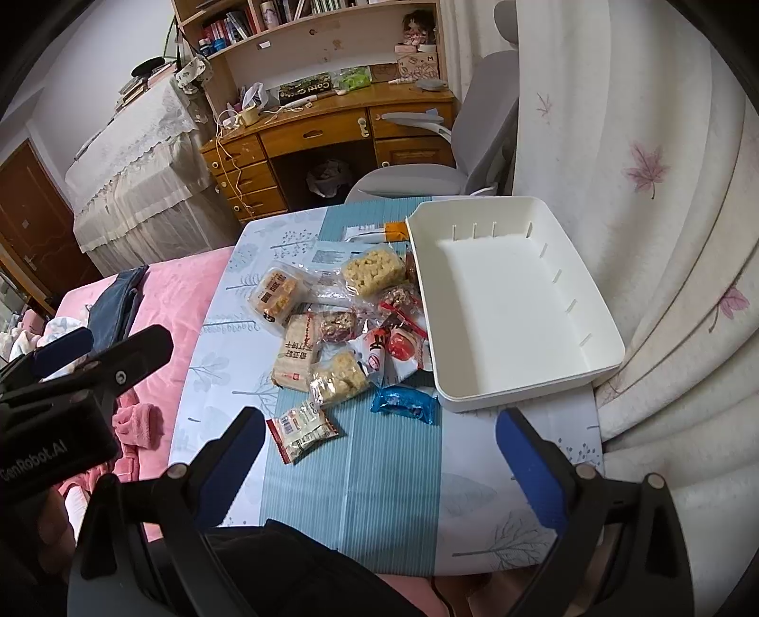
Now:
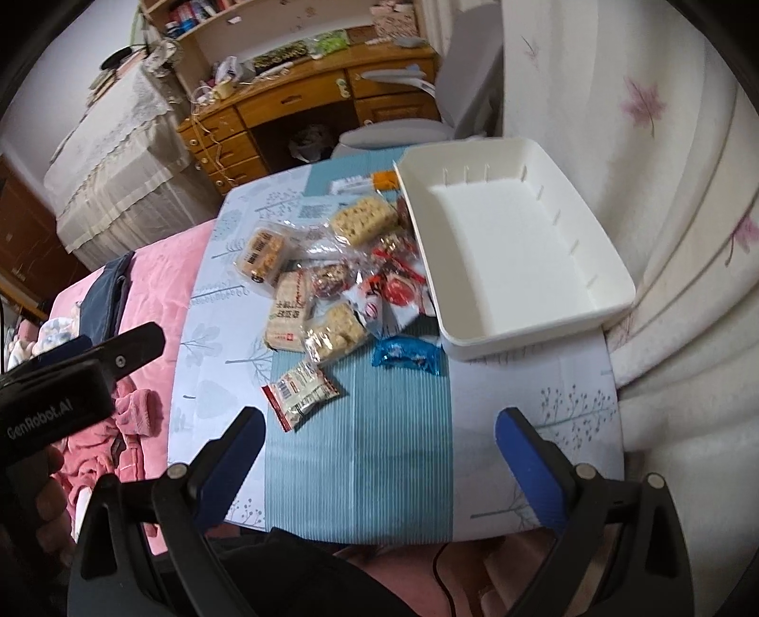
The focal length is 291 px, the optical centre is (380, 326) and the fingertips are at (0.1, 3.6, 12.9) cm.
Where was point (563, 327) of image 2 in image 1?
[554, 385]
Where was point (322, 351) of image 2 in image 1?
[326, 394]
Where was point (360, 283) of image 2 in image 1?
[366, 334]
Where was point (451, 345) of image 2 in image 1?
[445, 400]
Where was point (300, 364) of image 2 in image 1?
[303, 403]
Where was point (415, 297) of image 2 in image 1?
[415, 352]
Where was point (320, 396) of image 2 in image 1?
[320, 435]
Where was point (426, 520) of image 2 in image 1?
[410, 555]
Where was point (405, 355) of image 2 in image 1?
[402, 404]
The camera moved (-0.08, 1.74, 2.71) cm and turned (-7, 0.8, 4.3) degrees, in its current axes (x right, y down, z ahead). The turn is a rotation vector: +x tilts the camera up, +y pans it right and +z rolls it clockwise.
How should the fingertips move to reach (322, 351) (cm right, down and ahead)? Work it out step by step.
In image 1: (326, 394)
Lens distortion: too large to triangulate
Depth by eye: about 34.6 cm
Right of the camera = (x - centre x) * depth / focal length = (322 - 380) * 34.6 / 291 = -6.9 cm
Down from the camera = (y - centre y) * depth / focal length = (351 - 326) * 34.6 / 291 = 3.0 cm
From the fingertips = (right, down, depth) - fingertips = (-6.9, 3.0, 34.6) - (0.1, 3.6, 12.9) = (-7.0, -0.6, 21.7) cm
Would closing now pinch that exact spot? no
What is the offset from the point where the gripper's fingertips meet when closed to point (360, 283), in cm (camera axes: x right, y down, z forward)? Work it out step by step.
In image 1: (366, 334)
Lens distortion: small
Without the rotation = (366, 334) rotated by (7, -0.8, -4.3) degrees = (361, 300)
Disparity in y = 300 - 283 = 17 px
Pixels from centre = 300 - 326 = -26 px
Depth = (focal length * move down - pixels from centre * move ahead) / disparity = (291 * 1.74 - (-26) * 2.71) / 17 = (506.34 - (-70.46)) / 17 = 576.8 / 17 = 33.9 cm
Right of the camera = (x - centre x) * depth / focal length = (360 - 380) * 33.9 / 291 = -2.3 cm
Down from the camera = (y - centre y) * depth / focal length = (283 - 326) * 33.9 / 291 = -5.0 cm
From the fingertips = (right, down, depth) - fingertips = (-2.3, -5.0, 33.9) - (0.1, 3.6, 12.9) = (-2.4, -8.6, 21.0) cm
Would closing now pinch that exact spot? no
